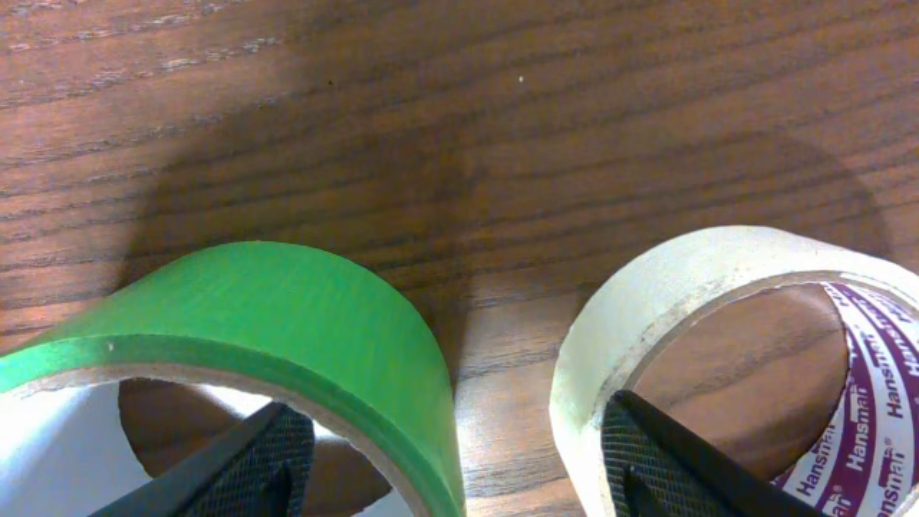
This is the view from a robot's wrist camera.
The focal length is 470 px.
[request] Looking through the camera, which side of the white tape roll at (712,266) does the green tape roll at (266,318) sit on, left or right?
[reply] left
[request] Moving a pointer rightward across the image, is the white tape roll at (712,266) reached after the green tape roll at (266,318)?
[reply] yes
